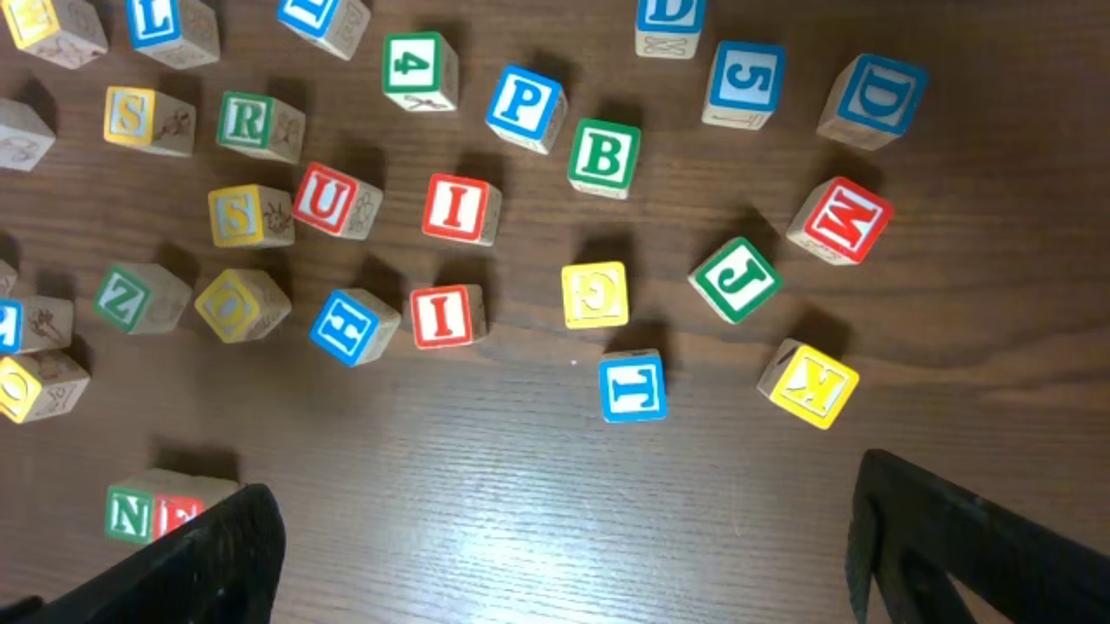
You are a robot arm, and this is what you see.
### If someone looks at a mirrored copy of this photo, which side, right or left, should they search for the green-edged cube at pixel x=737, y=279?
Left.

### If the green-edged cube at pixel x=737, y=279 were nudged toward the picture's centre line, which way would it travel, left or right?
Left.

